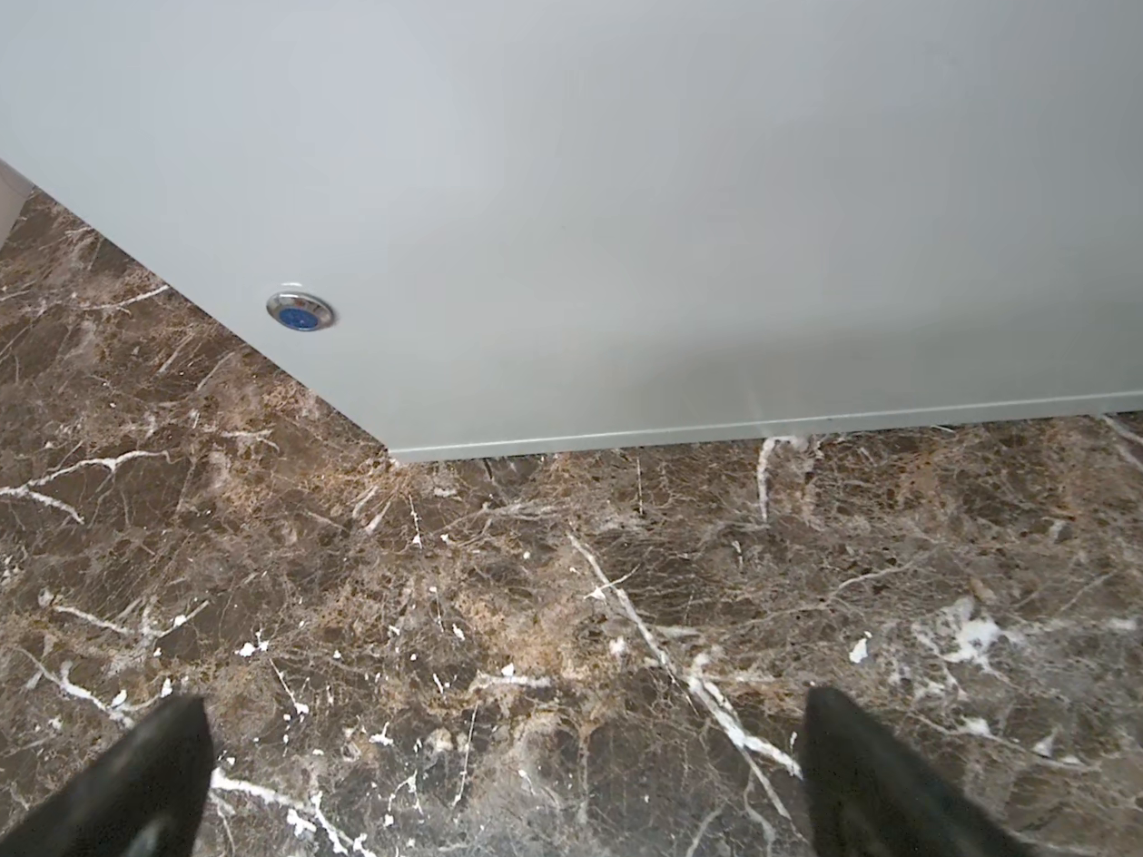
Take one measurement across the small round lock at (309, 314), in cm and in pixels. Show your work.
Physical size ~ 2.7 cm
Endpoints: (267, 302), (333, 321)
Size in pixels = sqrt((333 - 267)**2 + (321 - 302)**2) = 69 px
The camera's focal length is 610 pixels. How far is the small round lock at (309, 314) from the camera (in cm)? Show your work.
Depth = focal length * physical size / size in pixels = 610 * 2.7 / 69 = 23.9 cm
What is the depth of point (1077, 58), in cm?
14.4
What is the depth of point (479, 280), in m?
0.23
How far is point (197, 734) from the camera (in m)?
0.09
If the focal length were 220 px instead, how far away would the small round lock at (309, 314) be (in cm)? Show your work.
Depth = focal length * physical size / size in pixels = 220 * 2.7 / 69 = 8.6 cm
